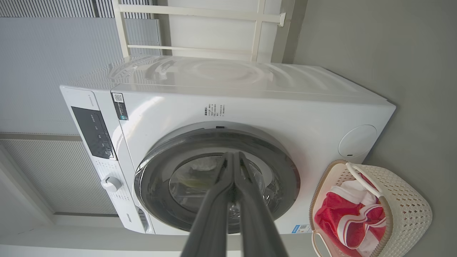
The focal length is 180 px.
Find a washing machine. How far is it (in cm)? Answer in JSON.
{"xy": [169, 111], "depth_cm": 38.0}
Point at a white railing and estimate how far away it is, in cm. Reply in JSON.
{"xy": [259, 17], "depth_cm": 92.5}
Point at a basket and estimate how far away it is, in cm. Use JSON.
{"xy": [407, 207], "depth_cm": 31.4}
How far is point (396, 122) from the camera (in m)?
0.40
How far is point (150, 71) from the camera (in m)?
0.49
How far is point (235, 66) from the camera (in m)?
0.58
